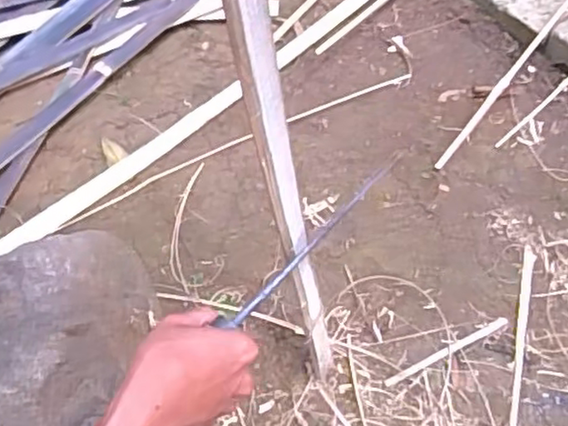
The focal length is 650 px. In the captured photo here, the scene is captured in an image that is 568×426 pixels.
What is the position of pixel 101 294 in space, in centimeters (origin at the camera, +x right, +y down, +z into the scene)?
(-19.1, 8.5, 68.2)

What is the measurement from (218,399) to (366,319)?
0.448m

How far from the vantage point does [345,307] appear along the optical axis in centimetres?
86.7

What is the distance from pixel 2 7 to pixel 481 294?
0.940 meters

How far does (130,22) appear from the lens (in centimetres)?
113.0

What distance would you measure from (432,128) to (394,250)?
22.7cm

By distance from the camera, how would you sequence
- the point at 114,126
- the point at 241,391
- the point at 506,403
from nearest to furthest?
1. the point at 241,391
2. the point at 506,403
3. the point at 114,126

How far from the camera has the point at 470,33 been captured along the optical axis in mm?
1101

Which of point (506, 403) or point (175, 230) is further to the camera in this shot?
point (175, 230)

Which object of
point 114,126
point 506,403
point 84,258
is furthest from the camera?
point 114,126

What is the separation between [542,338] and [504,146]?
313mm

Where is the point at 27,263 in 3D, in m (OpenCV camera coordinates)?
(-0.257, 0.050, 0.655)

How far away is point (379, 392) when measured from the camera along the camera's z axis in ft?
2.664

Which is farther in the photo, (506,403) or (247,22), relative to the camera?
(506,403)

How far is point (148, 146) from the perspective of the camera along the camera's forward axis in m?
1.000

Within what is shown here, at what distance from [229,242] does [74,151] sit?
296mm

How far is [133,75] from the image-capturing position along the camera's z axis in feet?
3.555

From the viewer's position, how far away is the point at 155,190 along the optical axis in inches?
38.11

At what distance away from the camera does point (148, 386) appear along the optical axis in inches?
15.97

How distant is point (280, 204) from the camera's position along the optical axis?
47.5 cm

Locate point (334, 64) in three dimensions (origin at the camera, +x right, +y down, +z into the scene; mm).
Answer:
(85, -250, 1086)

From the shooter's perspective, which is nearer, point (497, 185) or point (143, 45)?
point (497, 185)

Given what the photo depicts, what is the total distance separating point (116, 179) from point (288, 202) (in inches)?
21.62
